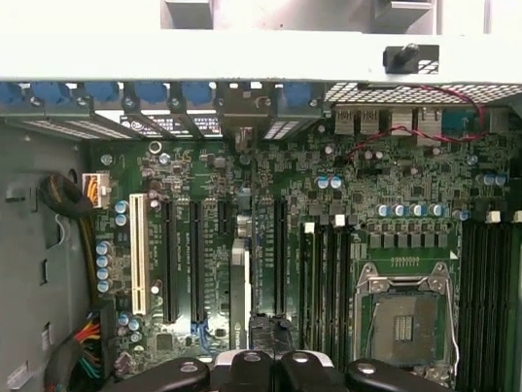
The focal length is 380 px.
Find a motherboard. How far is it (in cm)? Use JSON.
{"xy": [326, 231], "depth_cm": 27.7}
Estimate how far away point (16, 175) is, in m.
0.194
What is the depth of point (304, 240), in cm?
28.3
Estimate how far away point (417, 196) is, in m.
0.286
